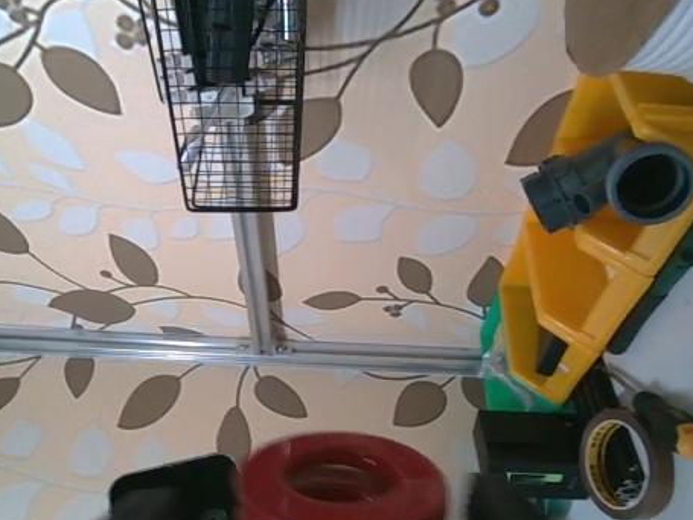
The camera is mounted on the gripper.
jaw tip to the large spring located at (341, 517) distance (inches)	0.6
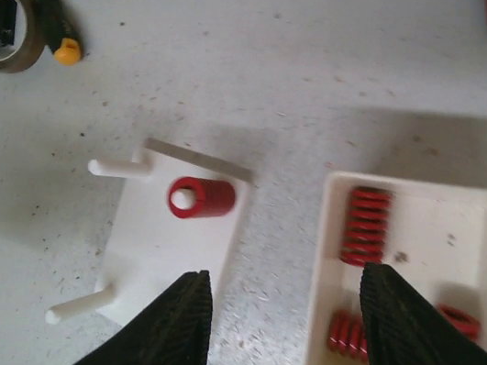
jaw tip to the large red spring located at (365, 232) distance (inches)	6.3
